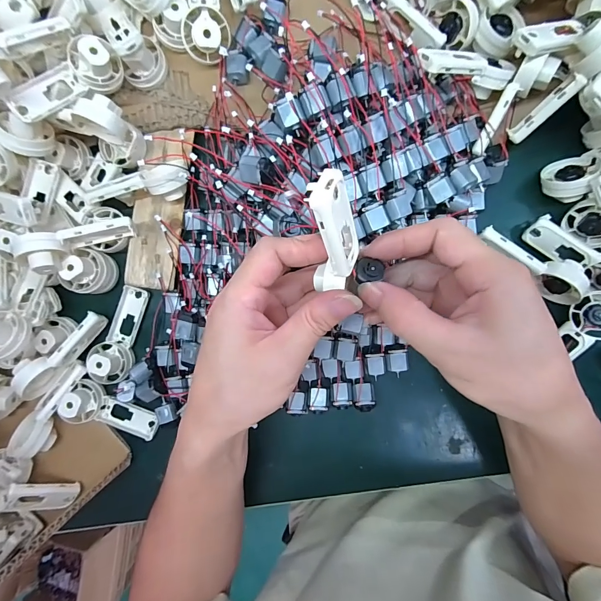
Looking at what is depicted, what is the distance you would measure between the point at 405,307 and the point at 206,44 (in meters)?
0.267

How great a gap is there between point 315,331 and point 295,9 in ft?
0.990

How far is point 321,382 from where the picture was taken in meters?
0.320

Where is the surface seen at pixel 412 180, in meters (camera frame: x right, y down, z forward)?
(0.091, -0.098, 0.283)

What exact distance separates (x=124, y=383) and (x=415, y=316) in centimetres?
26.7

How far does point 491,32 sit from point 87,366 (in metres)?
0.440

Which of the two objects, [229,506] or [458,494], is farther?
[458,494]

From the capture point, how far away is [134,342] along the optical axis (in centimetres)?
33.4

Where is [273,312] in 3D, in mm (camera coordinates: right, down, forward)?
(-18, 8, 234)

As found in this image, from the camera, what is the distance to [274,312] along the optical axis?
0.767 feet

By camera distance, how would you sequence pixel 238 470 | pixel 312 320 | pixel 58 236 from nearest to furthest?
pixel 312 320
pixel 238 470
pixel 58 236

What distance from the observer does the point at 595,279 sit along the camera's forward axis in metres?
0.292

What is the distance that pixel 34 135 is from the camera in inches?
11.39

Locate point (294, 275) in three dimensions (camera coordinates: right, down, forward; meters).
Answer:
(-0.004, -0.017, 0.238)

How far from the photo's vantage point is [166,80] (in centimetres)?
31.2

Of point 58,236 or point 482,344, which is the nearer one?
point 482,344

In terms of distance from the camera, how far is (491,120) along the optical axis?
0.938 ft

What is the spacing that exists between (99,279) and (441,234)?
0.288 m

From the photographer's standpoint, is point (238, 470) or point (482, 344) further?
point (238, 470)

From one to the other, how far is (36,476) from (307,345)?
1.046 feet

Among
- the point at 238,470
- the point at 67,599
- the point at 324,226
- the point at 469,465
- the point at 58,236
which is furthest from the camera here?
the point at 67,599

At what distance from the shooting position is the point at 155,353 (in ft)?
1.063

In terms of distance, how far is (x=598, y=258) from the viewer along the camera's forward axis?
0.282 meters
